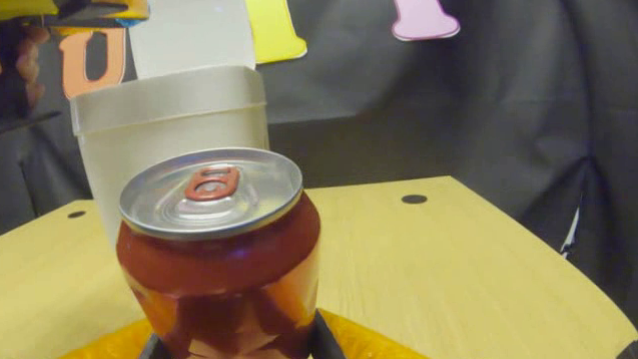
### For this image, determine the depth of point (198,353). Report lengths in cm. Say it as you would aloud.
Nine centimetres.

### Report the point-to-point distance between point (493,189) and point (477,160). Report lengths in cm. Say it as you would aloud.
Ten centimetres.

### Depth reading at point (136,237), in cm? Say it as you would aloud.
Seven centimetres.

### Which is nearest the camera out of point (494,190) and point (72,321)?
Point (72,321).

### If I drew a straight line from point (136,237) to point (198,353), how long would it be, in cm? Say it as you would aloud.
Five centimetres.

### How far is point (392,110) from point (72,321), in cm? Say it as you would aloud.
Seventy-seven centimetres.

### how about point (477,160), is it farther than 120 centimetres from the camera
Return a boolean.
False

